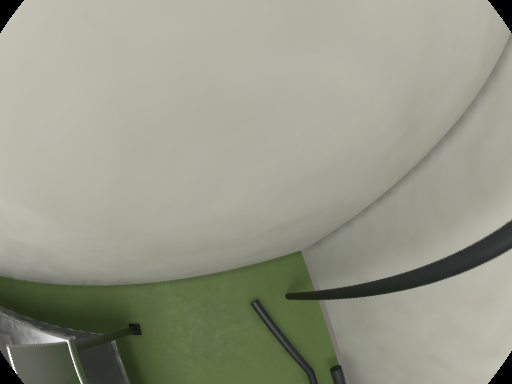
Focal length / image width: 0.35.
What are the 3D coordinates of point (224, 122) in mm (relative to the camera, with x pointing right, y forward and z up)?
(-35, 191, 78)

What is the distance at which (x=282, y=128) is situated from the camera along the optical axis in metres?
0.23

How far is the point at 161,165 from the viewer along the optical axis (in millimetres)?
215

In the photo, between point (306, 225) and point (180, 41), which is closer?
point (180, 41)

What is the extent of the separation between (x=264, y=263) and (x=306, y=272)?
1.290 ft

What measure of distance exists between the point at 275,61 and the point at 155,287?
1.57m

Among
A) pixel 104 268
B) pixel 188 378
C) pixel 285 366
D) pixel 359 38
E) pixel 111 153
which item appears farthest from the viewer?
pixel 285 366

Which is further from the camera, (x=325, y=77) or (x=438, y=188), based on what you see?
(x=438, y=188)

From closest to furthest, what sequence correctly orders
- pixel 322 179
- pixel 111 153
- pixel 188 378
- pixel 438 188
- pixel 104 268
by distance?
pixel 111 153 < pixel 322 179 < pixel 438 188 < pixel 104 268 < pixel 188 378

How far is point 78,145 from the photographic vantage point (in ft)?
0.43

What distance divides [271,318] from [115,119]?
1.48m

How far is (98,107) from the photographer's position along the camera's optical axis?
0.11 metres

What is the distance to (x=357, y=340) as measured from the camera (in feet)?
2.93

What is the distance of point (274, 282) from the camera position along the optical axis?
4.503 ft

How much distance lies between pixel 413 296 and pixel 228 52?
111.7 cm

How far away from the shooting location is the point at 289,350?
1006 mm

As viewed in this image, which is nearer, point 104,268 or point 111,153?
point 111,153

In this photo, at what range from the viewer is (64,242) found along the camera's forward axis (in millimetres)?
286

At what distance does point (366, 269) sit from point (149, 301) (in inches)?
61.97

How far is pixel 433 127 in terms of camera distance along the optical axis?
1.065 feet

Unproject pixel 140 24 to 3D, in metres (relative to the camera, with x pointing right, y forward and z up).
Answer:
(-0.087, 0.074, 0.126)

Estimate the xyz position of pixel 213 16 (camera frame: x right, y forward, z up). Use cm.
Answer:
(-3.3, 9.0, 13.5)

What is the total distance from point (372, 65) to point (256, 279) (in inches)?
58.91
